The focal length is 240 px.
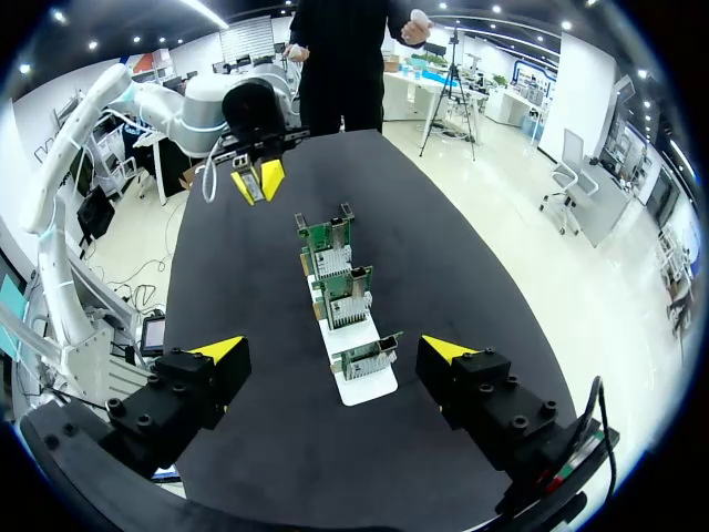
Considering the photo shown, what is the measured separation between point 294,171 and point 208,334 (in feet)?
1.559

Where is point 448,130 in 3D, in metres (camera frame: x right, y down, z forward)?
(1.433, -1.741, 2.580)

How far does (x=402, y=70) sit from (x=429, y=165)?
1401 mm

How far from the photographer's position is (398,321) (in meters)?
0.347

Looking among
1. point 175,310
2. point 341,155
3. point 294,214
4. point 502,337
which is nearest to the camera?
point 502,337

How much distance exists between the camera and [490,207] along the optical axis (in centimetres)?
165.3

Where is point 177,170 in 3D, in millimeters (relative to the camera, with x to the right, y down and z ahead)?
(-1656, -901, 1819)

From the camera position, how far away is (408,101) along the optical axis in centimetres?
258.5

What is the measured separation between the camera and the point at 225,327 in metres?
0.352

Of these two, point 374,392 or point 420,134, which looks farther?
point 420,134

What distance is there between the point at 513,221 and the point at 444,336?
1.827 meters

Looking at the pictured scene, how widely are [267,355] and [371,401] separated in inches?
6.61

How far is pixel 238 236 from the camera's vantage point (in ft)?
1.570

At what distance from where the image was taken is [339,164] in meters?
0.622

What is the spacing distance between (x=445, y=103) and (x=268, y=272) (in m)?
3.620

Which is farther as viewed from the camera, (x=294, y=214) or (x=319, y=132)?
(x=319, y=132)

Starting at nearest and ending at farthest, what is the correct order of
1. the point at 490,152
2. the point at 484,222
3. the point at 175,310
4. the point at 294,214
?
1. the point at 175,310
2. the point at 294,214
3. the point at 484,222
4. the point at 490,152

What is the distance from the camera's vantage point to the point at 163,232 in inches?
66.39

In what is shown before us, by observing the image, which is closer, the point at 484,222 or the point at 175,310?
the point at 175,310

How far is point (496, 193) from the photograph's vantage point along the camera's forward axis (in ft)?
5.837

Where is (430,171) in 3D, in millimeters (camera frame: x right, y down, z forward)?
(823, -818, 1964)

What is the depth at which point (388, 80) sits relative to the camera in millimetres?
2300

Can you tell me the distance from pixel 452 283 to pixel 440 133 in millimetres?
2910
